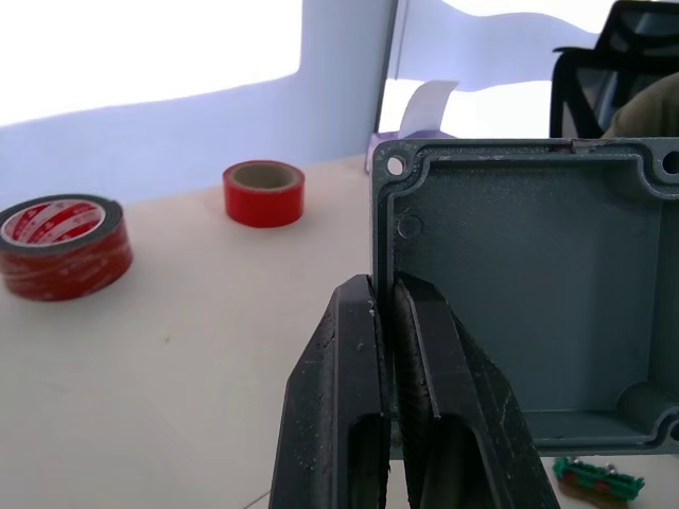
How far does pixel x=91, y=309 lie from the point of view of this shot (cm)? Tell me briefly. Around 35.1 cm.
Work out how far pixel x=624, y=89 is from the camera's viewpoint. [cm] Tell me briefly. The camera is 86.0 cm from pixel x=624, y=89.
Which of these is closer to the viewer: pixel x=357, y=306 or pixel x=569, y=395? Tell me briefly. Pixel x=357, y=306 is closer to the camera.
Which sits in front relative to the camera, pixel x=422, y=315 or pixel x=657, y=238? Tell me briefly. That's pixel x=422, y=315.
